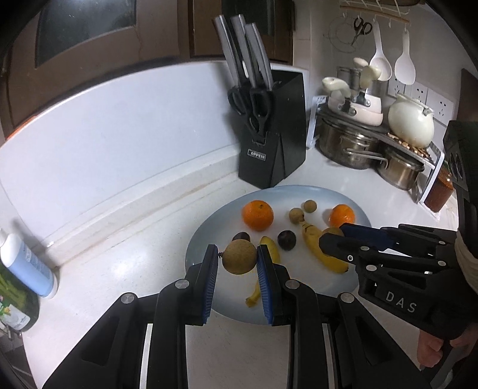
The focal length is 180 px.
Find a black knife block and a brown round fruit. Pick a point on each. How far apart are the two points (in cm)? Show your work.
Black knife block: at (272, 132), depth ≈ 29.7 cm
Brown round fruit: at (240, 258), depth ≈ 10.9 cm
Difference in the image plane ≈ 16.7 cm
Depth difference = 29.7 - 10.9 = 18.8 cm
Total distance = √(difference in the image plane² + depth difference²) = √(16.7² + 18.8²) = 25.1 cm
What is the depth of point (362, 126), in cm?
35.4
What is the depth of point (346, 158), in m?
0.431
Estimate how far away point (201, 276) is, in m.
0.084
